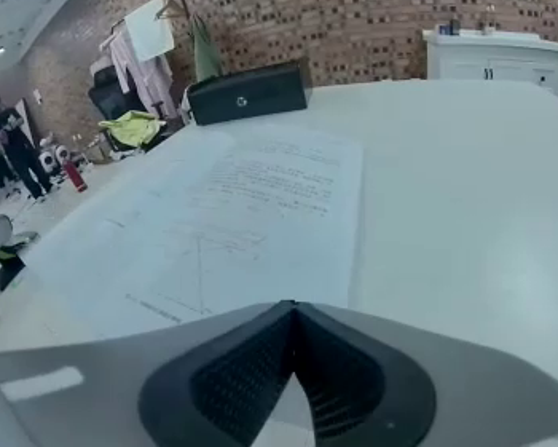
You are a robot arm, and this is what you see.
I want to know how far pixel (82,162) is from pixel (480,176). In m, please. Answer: 4.566 metres.
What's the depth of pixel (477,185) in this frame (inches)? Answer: 7.0 inches.
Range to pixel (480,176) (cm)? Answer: 18.4 centimetres.
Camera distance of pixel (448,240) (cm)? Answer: 15.0 centimetres.
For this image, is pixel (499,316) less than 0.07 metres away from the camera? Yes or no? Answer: No.
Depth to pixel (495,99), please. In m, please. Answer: 0.290 metres.
